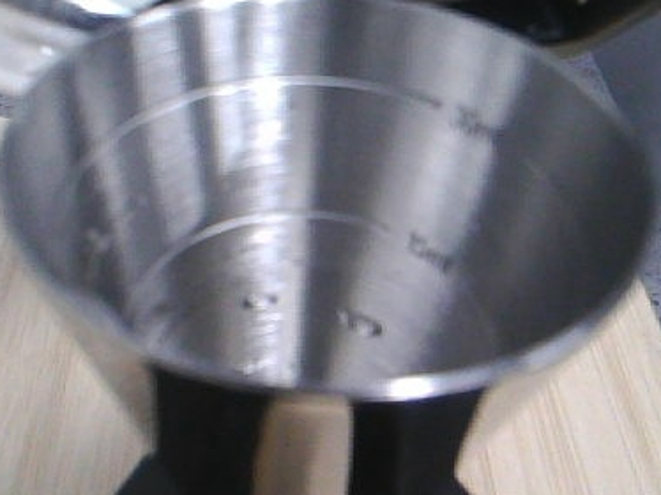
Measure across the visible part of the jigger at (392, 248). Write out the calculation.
Real size ≈ 4.8 cm
Edge pixels: (107, 384), (630, 135)
Size in the image = √((630 − 107)² + (384 − 135)²) = 579 px
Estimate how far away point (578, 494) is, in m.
0.211
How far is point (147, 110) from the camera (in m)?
0.088
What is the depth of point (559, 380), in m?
0.235
